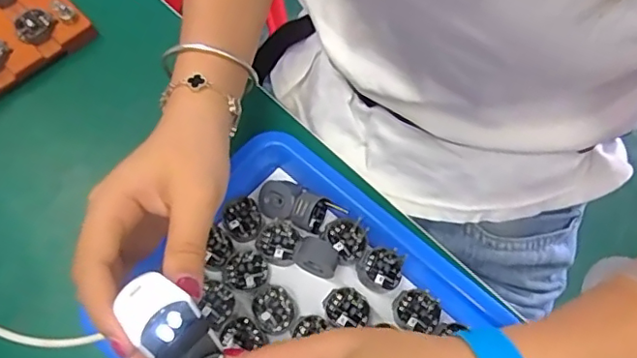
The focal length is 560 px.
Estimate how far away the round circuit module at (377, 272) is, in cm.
35.0
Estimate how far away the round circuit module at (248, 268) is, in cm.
35.0
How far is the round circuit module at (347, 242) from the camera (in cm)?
36.5
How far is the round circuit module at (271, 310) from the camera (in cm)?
34.6
